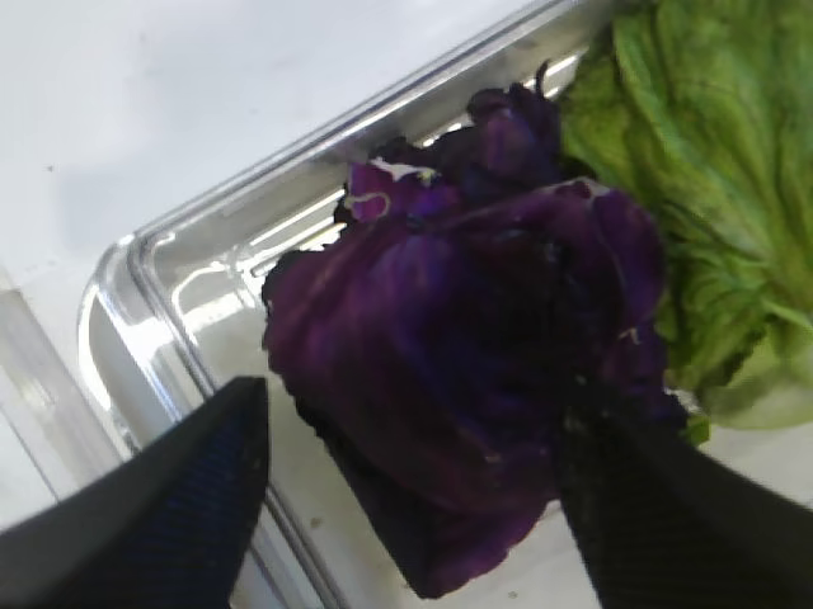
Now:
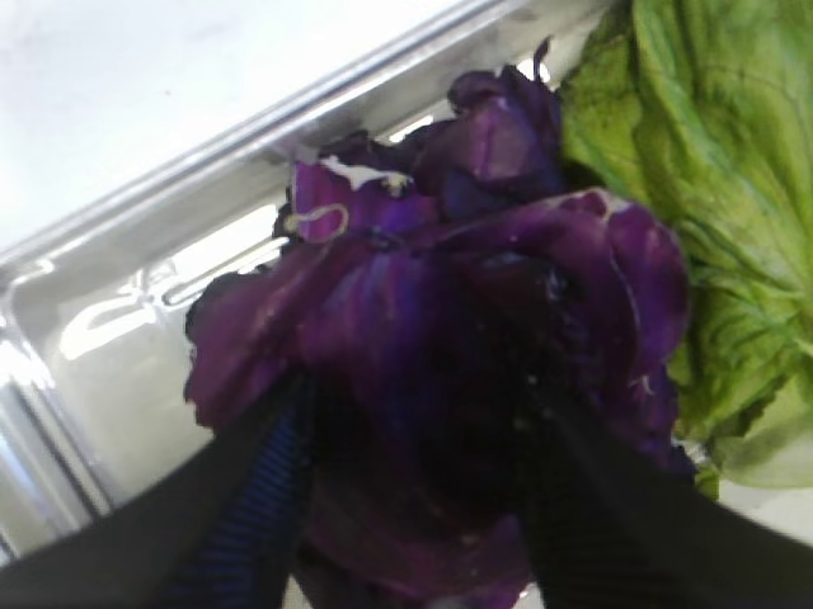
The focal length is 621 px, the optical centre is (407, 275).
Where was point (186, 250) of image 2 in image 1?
[269, 233]
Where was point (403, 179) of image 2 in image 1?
[432, 173]
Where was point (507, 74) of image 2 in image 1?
[514, 90]
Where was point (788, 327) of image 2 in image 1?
[761, 293]
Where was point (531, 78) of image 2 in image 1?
[534, 92]
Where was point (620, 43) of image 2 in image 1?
[606, 63]
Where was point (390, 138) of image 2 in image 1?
[423, 143]
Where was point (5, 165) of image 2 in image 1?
[138, 170]
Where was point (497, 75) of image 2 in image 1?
[506, 91]
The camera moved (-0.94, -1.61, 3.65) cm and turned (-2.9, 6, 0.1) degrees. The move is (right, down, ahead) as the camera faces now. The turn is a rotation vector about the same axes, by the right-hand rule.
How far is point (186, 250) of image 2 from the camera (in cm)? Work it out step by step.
Match in image 1: (269, 233)
Lens distortion: small
Without the rotation = (269, 233) rotated by (2.9, -6, -0.1) degrees = (198, 200)
Parallax in y = 200 - 250 = -50 px
Pixels from centre = 200 - 275 = -75 px
Depth = (focal length * move down - pixels from centre * move ahead) / parallax = (621 * (-1.61) - (-75) * 3.65) / (-50) = (-999.81 - (-273.75)) / (-50) = -726.06 / (-50) = 14.5 cm
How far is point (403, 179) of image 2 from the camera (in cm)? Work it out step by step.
Match in image 1: (432, 173)
Lens distortion: small
Without the rotation = (432, 173) rotated by (2.9, -6, -0.1) degrees = (367, 140)
Parallax in y = 140 - 179 = -39 px
Pixels from centre = 140 - 275 = -135 px
Depth = (focal length * move down - pixels from centre * move ahead) / parallax = (621 * (-1.61) - (-135) * 3.65) / (-39) = (-999.81 - (-492.75)) / (-39) = -507.06 / (-39) = 13.0 cm
